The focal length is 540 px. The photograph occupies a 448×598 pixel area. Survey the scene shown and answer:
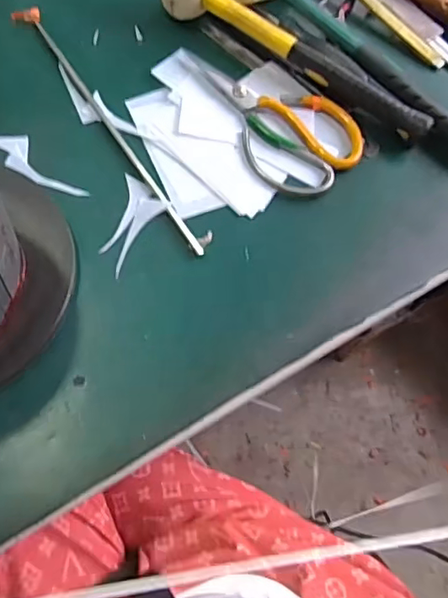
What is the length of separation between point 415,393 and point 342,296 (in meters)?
0.875

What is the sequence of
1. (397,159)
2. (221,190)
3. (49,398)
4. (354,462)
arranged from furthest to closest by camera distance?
(354,462), (397,159), (221,190), (49,398)

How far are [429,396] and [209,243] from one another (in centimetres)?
95.2

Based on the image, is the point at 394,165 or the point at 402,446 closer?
the point at 394,165

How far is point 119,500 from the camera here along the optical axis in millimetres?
540

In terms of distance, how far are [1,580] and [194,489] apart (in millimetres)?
184

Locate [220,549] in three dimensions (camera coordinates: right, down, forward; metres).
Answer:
(-0.007, 0.211, 0.486)

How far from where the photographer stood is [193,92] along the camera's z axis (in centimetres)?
47.8

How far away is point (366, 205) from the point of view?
18.66 inches

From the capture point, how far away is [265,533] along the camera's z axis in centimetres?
49.7

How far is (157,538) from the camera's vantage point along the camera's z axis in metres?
0.511

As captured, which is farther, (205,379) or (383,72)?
(383,72)

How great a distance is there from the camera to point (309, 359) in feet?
1.361

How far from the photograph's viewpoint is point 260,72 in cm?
49.9

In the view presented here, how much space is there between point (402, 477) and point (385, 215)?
2.760 ft

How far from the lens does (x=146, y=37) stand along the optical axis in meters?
0.506

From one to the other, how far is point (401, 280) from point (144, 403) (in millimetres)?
225

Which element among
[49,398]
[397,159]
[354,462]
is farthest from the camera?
[354,462]

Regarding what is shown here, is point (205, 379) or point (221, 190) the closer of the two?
point (205, 379)

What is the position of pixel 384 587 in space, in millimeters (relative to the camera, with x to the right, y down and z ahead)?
(130, 238, 497)

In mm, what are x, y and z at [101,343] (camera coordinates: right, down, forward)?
(-92, 32, 399)

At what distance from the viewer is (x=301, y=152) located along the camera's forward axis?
1.538 ft

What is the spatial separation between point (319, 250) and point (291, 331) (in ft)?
0.250
